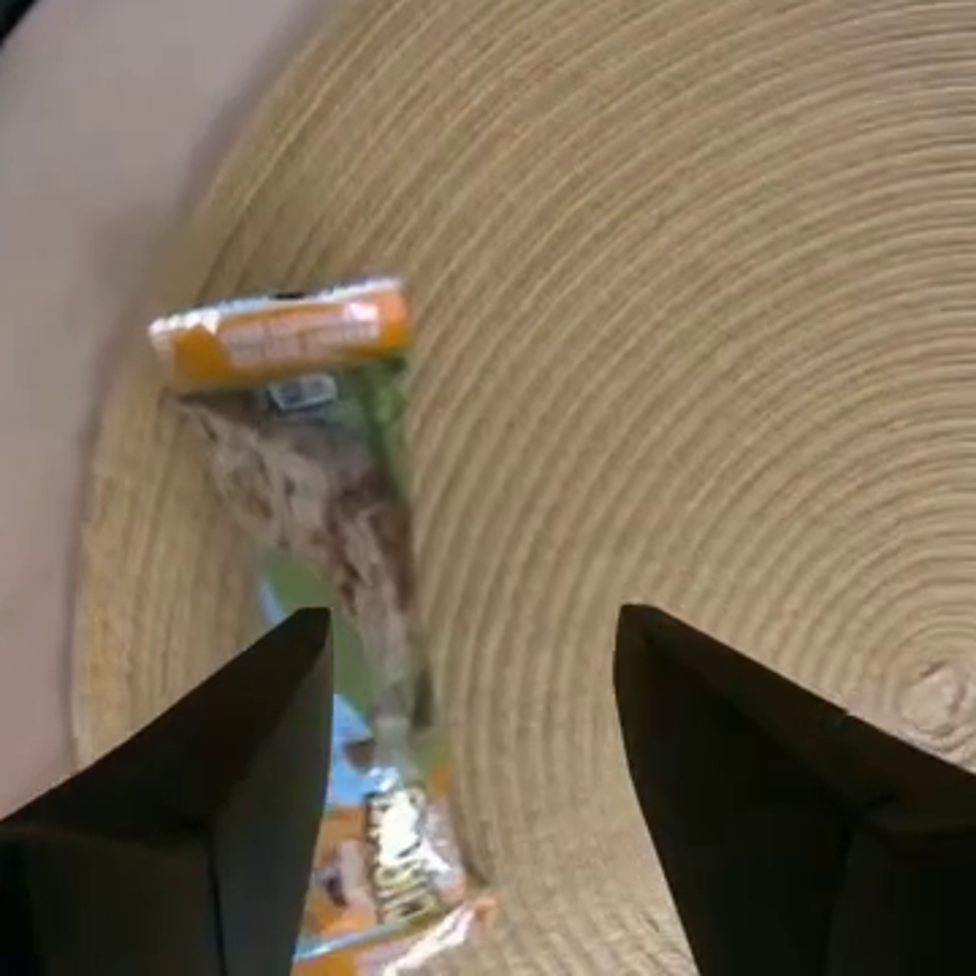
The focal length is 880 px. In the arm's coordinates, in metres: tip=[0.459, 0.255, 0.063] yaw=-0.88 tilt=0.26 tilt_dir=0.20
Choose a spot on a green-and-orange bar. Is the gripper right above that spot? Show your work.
Green-and-orange bar: pixel (332, 557)
Where the gripper would land: (410, 561)
Error right in the picture ≈ -0.014 m
Error up in the picture ≈ 0.002 m
Picture right, in the arm's axes = (cos(yaw), sin(yaw)) = (cos(-0.88), sin(-0.88)) = (0.637, -0.771)
Picture up, in the arm's axes = (-sin(yaw), cos(yaw)) = (0.771, 0.637)
Move = error right * picture right + error up * picture up = -0.014 * (0.637, -0.771) + 0.002 * (0.771, 0.637) = (-0.007, 0.012) m
Goal = tip + move = (0.459, 0.255) + (-0.007, 0.012) = (0.452, 0.267) m
Distance to move = sqrt((-0.007)^2 + 0.012^2) = 0.014 m
Lined up (within 0.02 m)? 0.014 < 0.02, so yes
